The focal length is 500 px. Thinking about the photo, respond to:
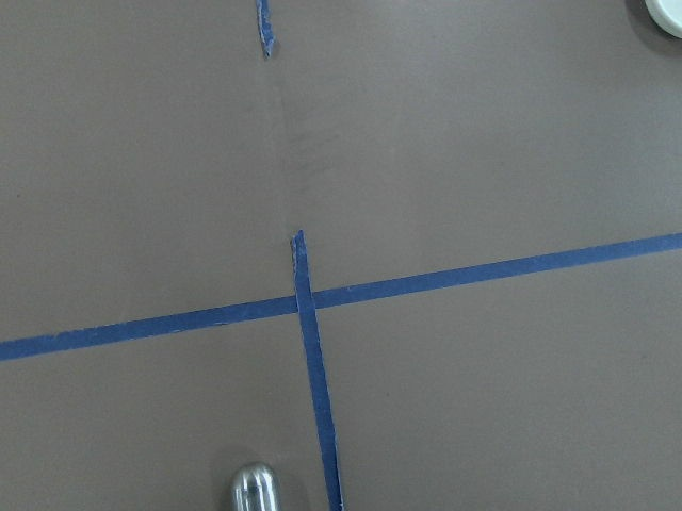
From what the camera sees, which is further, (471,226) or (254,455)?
(471,226)

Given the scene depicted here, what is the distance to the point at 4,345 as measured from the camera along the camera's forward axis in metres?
0.26

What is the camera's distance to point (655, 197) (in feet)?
1.05

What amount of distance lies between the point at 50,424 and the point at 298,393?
0.422ft

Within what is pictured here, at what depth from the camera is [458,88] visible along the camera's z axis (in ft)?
1.01

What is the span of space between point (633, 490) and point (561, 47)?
0.28 metres

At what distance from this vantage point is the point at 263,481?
25.7 cm

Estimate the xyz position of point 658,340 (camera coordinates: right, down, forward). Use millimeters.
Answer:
(198, 51, 309)

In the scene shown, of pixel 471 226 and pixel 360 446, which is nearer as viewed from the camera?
pixel 360 446

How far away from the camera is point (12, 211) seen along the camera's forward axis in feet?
0.87

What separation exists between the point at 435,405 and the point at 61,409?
0.20m

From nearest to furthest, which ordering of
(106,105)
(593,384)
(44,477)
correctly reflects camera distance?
(44,477), (106,105), (593,384)

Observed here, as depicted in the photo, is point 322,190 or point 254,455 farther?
point 322,190

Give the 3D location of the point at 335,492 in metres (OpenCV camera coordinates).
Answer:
(-0.004, 0.128, 0.271)

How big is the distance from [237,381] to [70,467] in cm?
9.3

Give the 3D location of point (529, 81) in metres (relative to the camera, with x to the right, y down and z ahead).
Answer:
(0.120, -0.113, 0.316)

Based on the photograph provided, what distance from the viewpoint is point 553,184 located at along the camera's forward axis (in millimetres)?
310

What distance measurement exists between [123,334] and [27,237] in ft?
0.24

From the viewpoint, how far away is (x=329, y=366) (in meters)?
0.28

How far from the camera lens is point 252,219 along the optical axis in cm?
28.2

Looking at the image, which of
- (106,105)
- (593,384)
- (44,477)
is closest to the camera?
(44,477)

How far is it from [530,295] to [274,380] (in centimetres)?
16.0

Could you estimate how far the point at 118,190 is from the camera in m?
0.27
